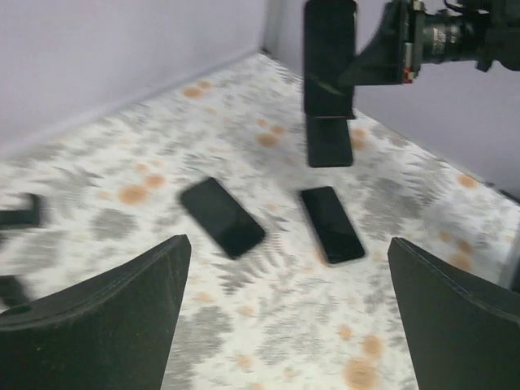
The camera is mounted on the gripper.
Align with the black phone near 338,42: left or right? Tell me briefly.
Right, no doubt.
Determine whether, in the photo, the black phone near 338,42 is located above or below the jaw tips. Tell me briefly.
In the photo, the black phone near 338,42 is above the jaw tips.
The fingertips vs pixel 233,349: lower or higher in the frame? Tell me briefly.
The fingertips are higher in the frame.
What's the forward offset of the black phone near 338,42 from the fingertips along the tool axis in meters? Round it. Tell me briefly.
0.36 m in the pointing direction.
